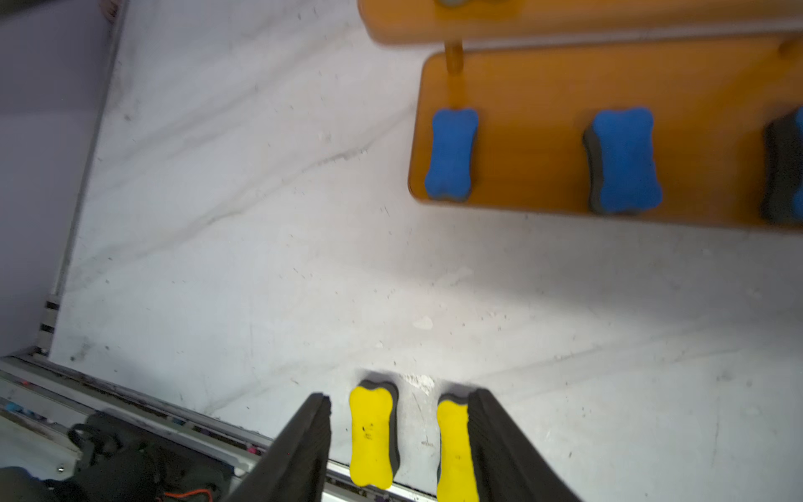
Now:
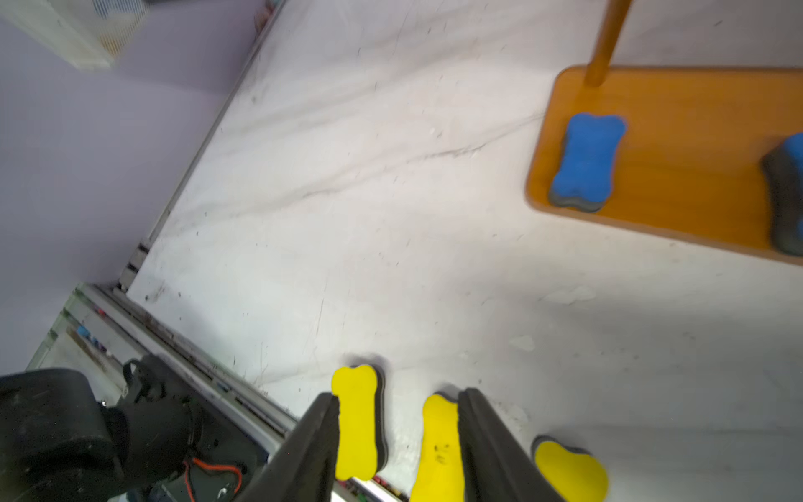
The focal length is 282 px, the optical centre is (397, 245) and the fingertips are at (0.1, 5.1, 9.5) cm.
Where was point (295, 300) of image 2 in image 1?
[225, 329]
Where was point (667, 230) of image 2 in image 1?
[519, 208]
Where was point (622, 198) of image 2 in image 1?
[484, 184]
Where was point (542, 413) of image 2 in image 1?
[443, 376]
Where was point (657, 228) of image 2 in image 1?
[512, 207]
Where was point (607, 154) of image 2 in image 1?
[465, 148]
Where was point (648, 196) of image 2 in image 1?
[504, 179]
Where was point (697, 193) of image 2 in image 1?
[539, 171]
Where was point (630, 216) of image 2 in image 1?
[491, 199]
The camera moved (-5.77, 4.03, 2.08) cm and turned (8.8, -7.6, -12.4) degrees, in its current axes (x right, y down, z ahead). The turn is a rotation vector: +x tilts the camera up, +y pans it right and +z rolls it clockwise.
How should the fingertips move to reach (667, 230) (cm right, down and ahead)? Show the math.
In image 1: (519, 208)
Lens distortion: small
Corrected for the turn = (519, 208) rotated by (-8.8, 7.6, 12.4) degrees = (567, 283)
Disparity in x = 567 − 667 = -100 px
Pixels from centre = 567 − 397 = 170 px
Depth = (focal length × move right − pixels from centre × move ahead) ÷ disparity = (282 × (-5.77) − 170 × 2.08) ÷ (-100) = (-1627.14 − 353.6) ÷ (-100) = -1980.74 ÷ (-100) = 19.8 cm
Right of the camera ≈ 19.1 cm
Down from the camera ≈ -1.0 cm
Offset = (right, down, depth) − fingertips = (19.1, -1.0, 19.8) − (0.1, 5.1, 9.5) = (19.0, -6.1, 10.3) cm
Would the fingertips close on that exact spot? no
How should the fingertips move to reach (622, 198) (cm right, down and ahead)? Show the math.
In image 1: (484, 184)
Lens distortion: small
Corrected for the turn = (484, 184) rotated by (-8.8, 7.6, 12.4) degrees = (532, 251)
Disparity in x = 532 − 622 = -90 px
Pixels from centre = 532 − 397 = 135 px
Depth = (focal length × move right − pixels from centre × move ahead) ÷ disparity = (282 × (-5.77) − 135 × 2.08) ÷ (-90) = (-1627.14 − 280.8) ÷ (-90) = -1907.94 ÷ (-90) = 21.2 cm
Right of the camera ≈ 17.0 cm
Down from the camera ≈ -3.3 cm
Offset = (right, down, depth) − fingertips = (17.0, -3.3, 21.2) − (0.1, 5.1, 9.5) = (16.9, -8.4, 11.7) cm
Would the fingertips close on that exact spot? no
